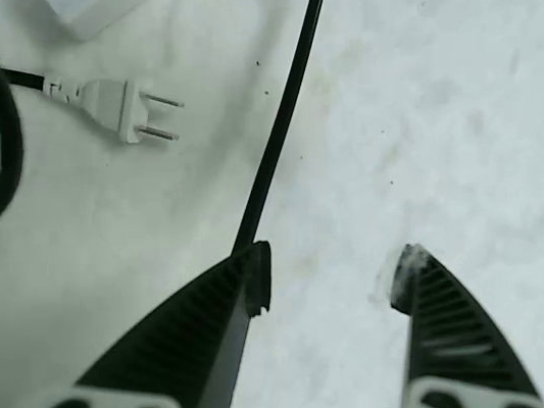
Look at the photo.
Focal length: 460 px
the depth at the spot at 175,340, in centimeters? The depth is 9.3 centimeters.
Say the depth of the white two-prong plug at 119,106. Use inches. Its depth is about 7.2 inches.
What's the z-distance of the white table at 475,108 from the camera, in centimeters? I'd estimate 18.2 centimeters.
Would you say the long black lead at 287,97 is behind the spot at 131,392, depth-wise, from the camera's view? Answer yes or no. Yes.
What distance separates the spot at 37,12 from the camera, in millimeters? Approximately 182 millimeters.
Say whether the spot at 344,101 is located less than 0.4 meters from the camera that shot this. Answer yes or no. Yes.
